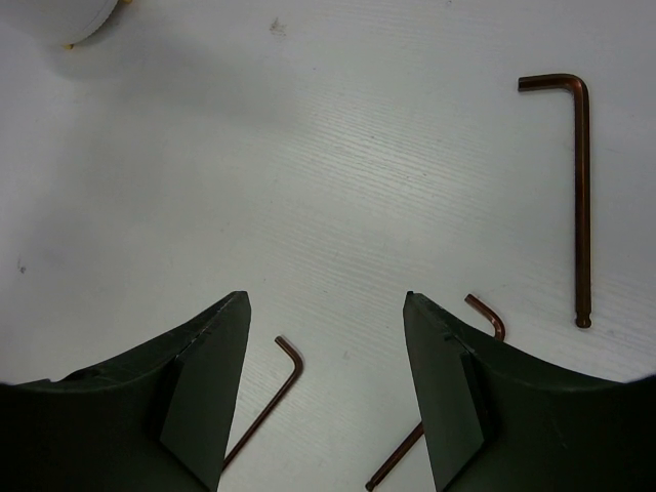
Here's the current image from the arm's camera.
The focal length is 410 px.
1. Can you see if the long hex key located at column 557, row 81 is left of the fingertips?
No.
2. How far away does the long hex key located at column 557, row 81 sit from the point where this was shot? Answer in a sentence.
From the lens, the long hex key located at column 557, row 81 is about 25.1 cm away.
